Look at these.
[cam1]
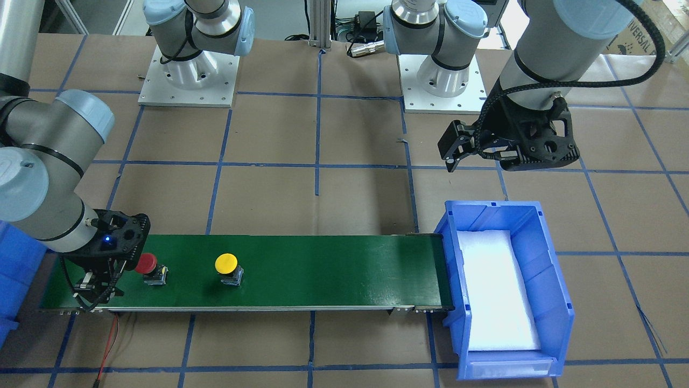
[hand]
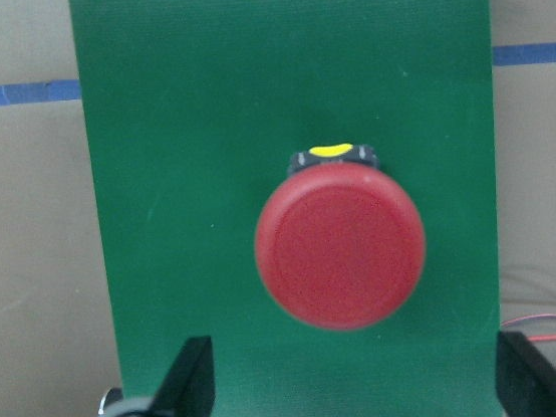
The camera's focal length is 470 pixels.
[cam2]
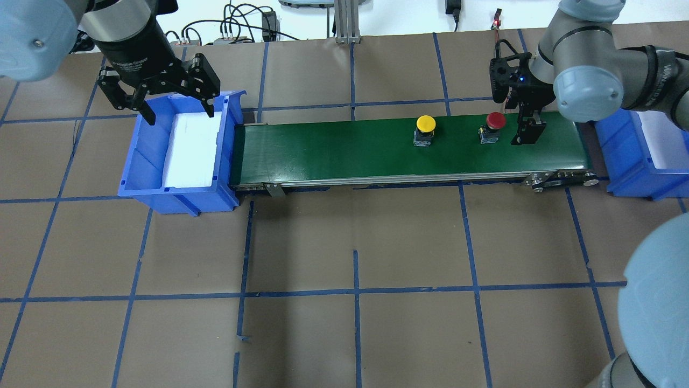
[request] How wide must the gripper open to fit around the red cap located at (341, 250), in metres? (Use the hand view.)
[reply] Approximately 0.052 m
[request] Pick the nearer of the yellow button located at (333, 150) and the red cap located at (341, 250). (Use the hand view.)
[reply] The red cap
